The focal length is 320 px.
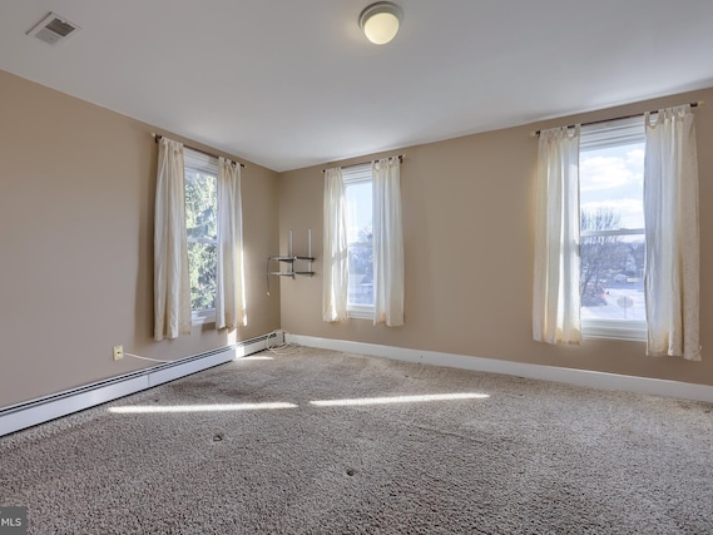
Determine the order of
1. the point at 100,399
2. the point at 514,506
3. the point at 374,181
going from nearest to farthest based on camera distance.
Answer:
the point at 514,506, the point at 100,399, the point at 374,181

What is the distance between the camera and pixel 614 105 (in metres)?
2.84

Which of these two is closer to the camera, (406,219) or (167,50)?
(167,50)

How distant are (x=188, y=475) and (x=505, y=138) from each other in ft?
12.2

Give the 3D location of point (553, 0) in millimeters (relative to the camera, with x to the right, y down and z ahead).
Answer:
(1011, -1382, 1689)

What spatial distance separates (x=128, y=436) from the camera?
6.54 ft

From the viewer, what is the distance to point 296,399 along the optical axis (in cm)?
263

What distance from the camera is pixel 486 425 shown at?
2.24 metres

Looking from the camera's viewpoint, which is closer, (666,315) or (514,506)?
(514,506)

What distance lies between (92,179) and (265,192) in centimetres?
203

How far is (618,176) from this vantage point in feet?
9.49

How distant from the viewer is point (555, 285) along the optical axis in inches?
116

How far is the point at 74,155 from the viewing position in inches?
93.6

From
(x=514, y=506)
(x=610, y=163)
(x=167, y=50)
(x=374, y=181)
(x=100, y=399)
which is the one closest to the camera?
(x=514, y=506)

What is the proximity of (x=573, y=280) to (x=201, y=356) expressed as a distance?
12.2 feet

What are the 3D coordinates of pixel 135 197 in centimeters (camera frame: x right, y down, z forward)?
(-203, -64, 279)

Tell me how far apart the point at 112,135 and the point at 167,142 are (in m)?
0.44

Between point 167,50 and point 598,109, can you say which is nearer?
point 167,50

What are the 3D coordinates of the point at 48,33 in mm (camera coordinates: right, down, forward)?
(-1785, -1353, 1729)

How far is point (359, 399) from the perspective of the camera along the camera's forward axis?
265 centimetres

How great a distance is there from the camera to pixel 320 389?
9.34 ft

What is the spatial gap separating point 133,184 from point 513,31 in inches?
124

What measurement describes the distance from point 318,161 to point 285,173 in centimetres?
63
